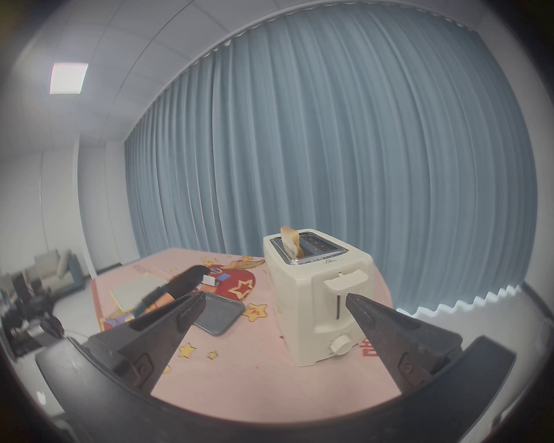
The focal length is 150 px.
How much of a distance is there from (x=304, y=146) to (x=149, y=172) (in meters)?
2.37

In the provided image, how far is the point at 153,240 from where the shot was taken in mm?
2170

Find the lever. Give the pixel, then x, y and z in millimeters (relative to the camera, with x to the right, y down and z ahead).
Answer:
(344, 281), at (72, 64, 145)

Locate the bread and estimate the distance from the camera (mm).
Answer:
(289, 242), 236 mm

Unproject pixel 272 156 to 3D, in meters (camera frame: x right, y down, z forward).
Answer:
(-0.032, -0.469, 1.033)

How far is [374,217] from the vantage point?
843 mm

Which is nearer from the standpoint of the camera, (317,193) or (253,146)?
(317,193)

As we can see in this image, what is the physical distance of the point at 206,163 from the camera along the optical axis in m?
1.27

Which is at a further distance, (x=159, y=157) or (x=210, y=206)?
(x=159, y=157)

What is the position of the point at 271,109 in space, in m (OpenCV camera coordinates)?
(-0.037, -0.828, 0.951)

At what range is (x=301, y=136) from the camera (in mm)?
927

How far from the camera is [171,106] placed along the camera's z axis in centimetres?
139.9

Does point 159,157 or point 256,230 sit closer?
point 256,230

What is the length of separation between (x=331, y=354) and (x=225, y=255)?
0.62 metres

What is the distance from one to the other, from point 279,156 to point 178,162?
1.25m

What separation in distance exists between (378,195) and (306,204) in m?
0.47

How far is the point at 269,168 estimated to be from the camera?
106.0 centimetres

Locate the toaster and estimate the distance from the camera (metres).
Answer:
(317, 293), 0.154 metres

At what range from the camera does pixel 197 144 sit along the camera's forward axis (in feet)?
4.22

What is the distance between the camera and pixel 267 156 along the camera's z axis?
41.13 inches
